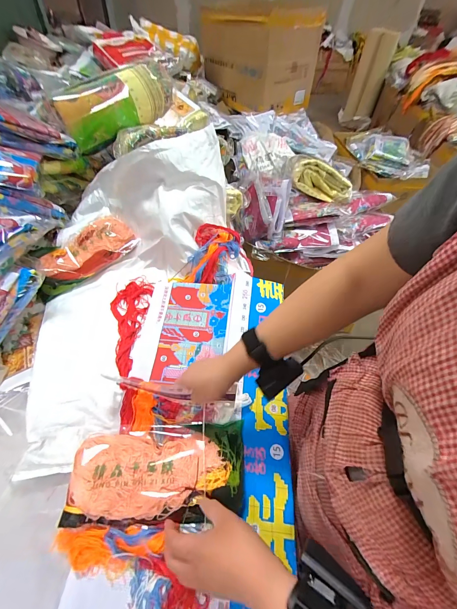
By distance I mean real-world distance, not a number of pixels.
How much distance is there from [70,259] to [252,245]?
27.18 inches

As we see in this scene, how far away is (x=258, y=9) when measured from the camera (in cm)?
130.3

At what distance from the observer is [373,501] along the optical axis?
24.9 cm

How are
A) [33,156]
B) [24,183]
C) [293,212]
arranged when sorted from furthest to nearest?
[293,212] > [33,156] > [24,183]

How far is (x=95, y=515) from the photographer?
1.259 ft

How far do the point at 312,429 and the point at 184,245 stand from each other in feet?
1.653

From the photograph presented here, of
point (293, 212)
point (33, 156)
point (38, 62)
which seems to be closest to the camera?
point (33, 156)

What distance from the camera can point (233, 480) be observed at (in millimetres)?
426

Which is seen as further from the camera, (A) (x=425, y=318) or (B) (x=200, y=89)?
(B) (x=200, y=89)

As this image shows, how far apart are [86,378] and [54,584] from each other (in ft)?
0.954

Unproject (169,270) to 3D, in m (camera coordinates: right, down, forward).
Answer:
(-0.160, -0.092, 0.737)

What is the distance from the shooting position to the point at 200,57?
61.97 inches

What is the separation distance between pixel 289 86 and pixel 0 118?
5.676ft

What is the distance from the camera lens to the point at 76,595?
14.29 inches

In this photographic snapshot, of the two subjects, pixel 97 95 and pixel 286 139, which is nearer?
pixel 97 95

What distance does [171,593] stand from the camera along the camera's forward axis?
0.361 m

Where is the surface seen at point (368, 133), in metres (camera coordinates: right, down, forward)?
(0.936, -1.146, 1.832)

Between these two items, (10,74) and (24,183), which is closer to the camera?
(24,183)

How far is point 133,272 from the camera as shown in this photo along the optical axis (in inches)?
28.73

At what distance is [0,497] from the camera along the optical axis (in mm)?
425

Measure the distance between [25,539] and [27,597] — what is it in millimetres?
67

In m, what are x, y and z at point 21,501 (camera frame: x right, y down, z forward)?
(-0.321, 0.305, 0.424)

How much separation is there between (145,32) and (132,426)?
1.929m
